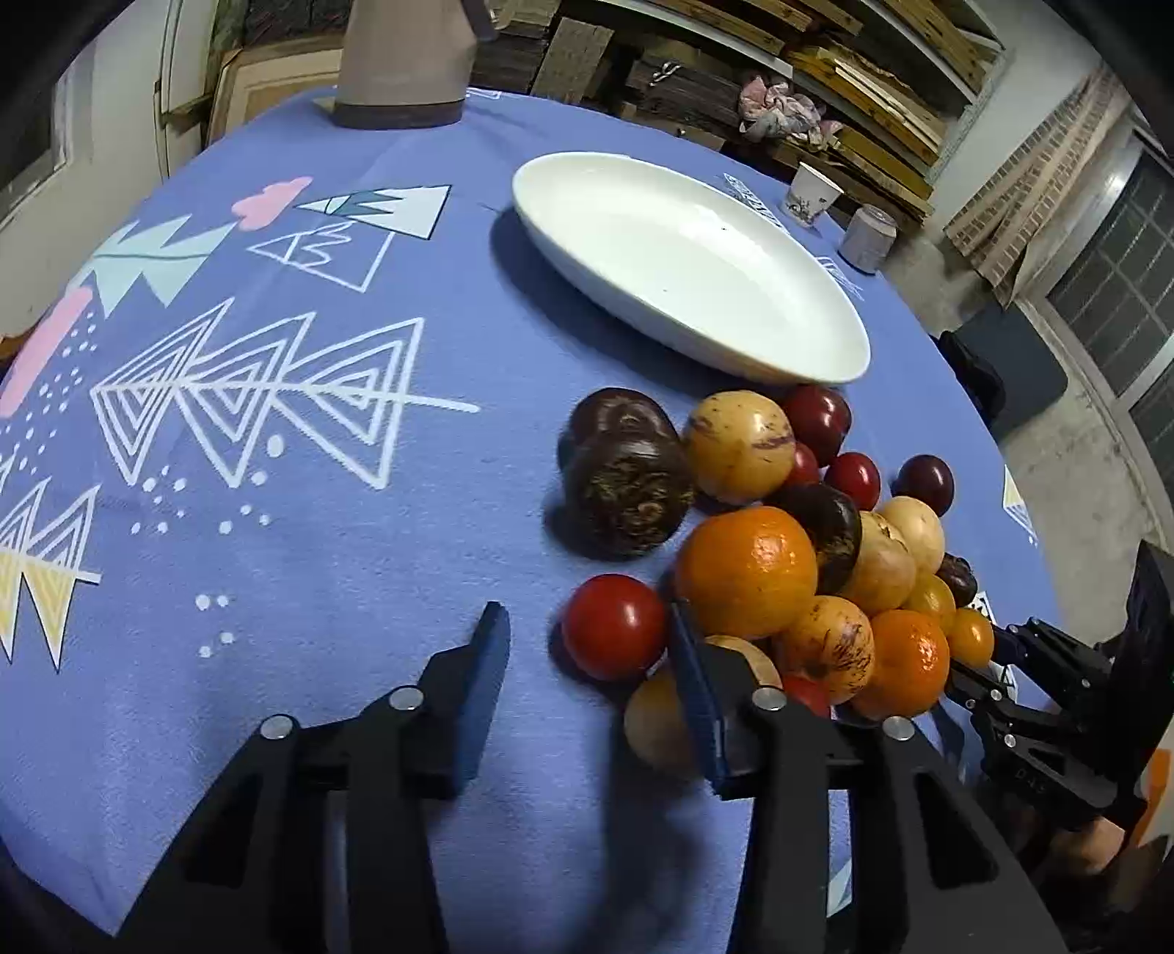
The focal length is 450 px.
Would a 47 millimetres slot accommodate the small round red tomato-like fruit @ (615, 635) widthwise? yes
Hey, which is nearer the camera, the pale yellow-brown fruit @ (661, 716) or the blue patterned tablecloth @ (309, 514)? Looks like the pale yellow-brown fruit.
